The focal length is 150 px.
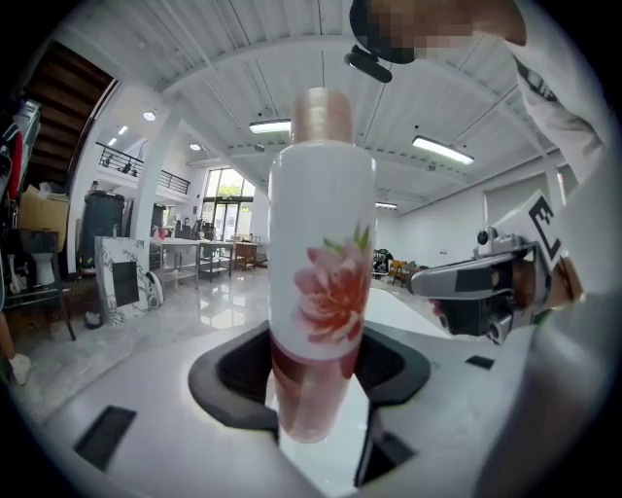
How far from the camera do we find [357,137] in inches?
88.18

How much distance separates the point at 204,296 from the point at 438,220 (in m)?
5.995

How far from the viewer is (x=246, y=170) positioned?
3.606 metres

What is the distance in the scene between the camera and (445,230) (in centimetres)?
330.4

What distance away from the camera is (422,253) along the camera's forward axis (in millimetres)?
4172

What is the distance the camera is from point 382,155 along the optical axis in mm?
2476

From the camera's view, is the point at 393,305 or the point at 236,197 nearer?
the point at 393,305

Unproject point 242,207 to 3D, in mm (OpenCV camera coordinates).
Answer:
(-2580, -1551, 5196)

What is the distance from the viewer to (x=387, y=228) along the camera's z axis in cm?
576.2

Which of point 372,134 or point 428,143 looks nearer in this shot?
point 428,143

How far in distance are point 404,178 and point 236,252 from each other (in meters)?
5.102

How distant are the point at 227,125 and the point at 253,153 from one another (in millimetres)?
768

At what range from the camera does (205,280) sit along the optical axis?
258.6cm

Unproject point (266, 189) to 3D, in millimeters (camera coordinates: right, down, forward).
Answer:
(-1549, -2112, 4912)

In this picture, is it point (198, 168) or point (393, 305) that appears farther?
point (198, 168)

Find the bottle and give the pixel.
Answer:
(321,282)

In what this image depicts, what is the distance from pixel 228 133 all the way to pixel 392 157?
3307 mm

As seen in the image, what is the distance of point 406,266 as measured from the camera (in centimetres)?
396.1
